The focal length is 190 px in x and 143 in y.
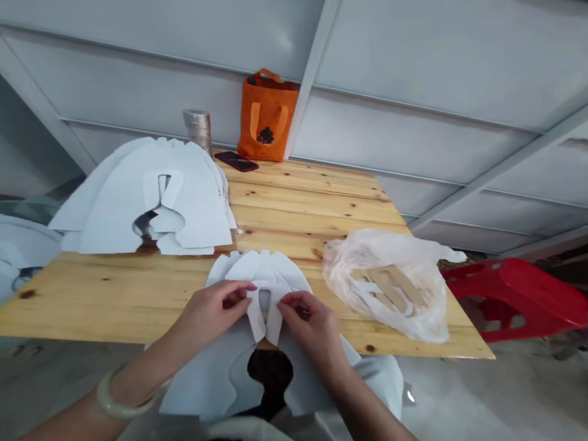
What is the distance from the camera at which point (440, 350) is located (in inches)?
13.50

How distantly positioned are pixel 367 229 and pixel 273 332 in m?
0.32

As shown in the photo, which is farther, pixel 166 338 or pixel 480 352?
pixel 480 352

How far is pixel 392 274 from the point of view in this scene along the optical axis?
0.43 metres

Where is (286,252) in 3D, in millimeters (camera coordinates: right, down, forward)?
(-17, 95, 425)

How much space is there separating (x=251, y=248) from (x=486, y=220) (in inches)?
57.56

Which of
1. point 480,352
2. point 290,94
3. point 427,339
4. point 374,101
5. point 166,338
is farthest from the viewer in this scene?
point 374,101

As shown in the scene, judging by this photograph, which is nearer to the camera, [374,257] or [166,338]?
[166,338]

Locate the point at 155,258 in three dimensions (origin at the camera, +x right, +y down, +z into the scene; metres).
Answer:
(-0.267, 0.098, 0.346)

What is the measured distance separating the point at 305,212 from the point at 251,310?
1.151 feet

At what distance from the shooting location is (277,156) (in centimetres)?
72.1

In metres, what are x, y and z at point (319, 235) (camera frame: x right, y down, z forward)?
(0.061, 0.050, 0.495)

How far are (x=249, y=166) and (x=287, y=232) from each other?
1.283ft

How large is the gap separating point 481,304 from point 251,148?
5.623 feet

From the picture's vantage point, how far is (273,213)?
51.9cm

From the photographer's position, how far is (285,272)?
0.37 m

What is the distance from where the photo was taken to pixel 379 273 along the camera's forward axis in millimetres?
439

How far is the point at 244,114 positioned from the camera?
56.7cm

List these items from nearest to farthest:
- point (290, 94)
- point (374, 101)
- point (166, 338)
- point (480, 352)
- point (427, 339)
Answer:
point (166, 338) → point (427, 339) → point (480, 352) → point (290, 94) → point (374, 101)

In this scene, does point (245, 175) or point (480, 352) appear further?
point (245, 175)

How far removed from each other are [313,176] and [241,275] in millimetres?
544

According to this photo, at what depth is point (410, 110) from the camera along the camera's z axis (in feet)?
2.39

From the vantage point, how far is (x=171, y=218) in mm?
307
